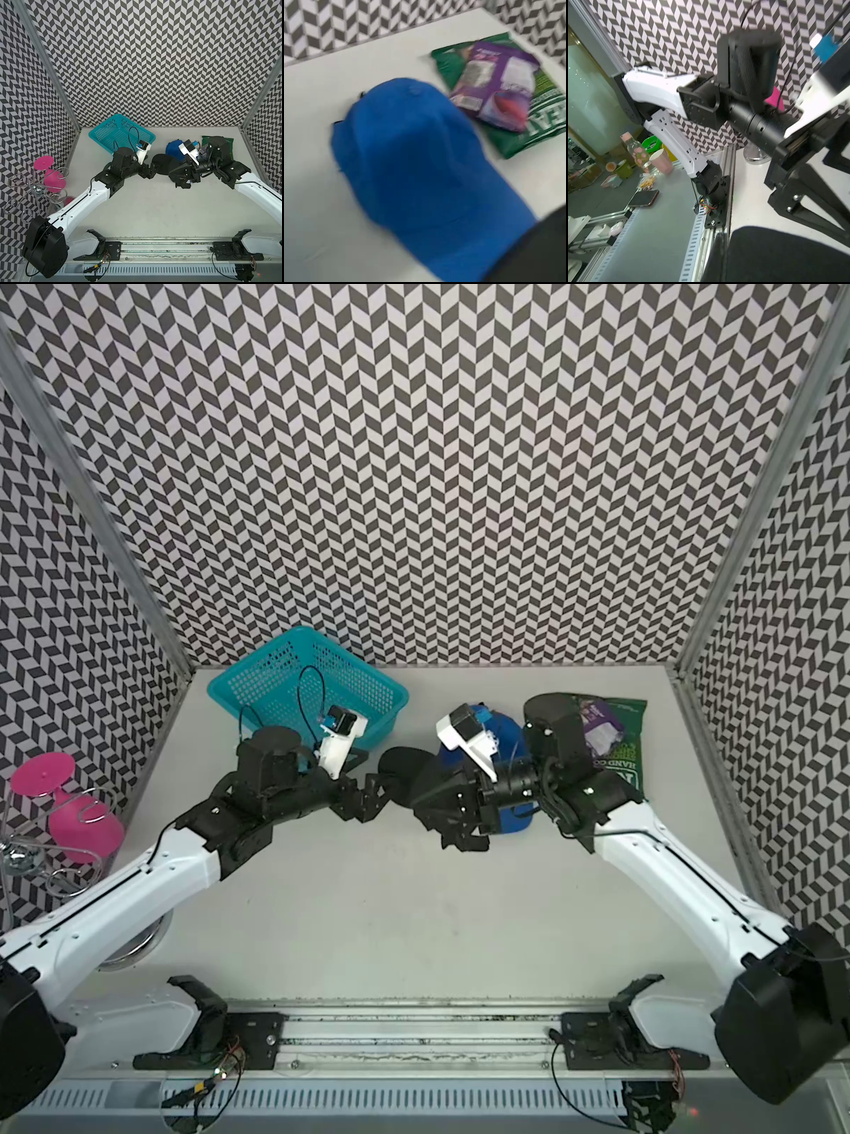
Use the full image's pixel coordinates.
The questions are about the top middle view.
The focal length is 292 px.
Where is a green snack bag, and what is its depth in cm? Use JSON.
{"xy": [547, 120], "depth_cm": 46.5}
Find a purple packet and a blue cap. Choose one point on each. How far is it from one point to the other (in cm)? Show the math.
Purple packet: at (497, 88), depth ≈ 47.3 cm
Blue cap: at (419, 175), depth ≈ 33.5 cm
Difference across the image ≈ 17.2 cm
Depth difference = 47.3 - 33.5 = 13.8 cm
Straight-line distance = √(difference across the image² + depth difference²) = √(17.2² + 13.8²) = 22.1 cm
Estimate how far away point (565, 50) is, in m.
0.67
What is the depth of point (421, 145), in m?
0.33
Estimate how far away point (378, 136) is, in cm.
33.6
